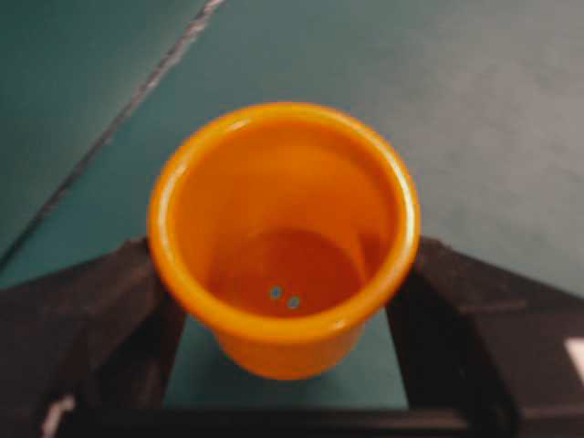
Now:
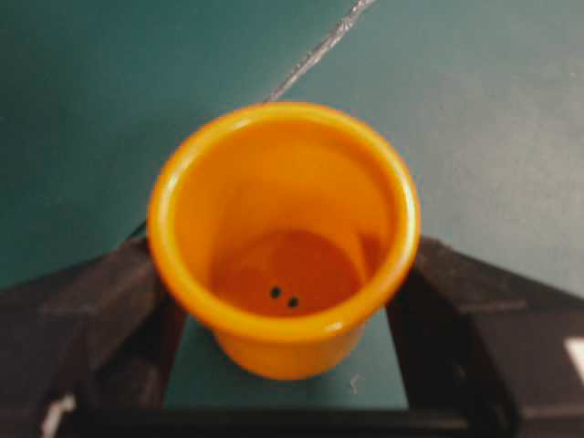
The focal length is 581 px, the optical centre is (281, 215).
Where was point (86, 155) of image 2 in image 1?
out of view
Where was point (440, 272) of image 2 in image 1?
on the gripper
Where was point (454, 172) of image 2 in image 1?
hidden
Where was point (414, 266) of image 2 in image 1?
on the gripper
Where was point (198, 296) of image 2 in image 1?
moved
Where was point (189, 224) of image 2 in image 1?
moved
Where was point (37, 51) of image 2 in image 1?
out of view
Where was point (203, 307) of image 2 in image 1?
moved
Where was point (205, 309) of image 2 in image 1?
moved
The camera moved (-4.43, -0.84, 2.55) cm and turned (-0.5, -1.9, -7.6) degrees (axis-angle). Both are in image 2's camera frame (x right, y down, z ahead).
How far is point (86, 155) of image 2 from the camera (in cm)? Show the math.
Same point in image 1: out of view, so can't triangulate
Depth ≈ 19.1 cm
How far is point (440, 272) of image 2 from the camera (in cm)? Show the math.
Same point in image 1: it moves with the camera, so can't triangulate
Depth ≈ 10.8 cm
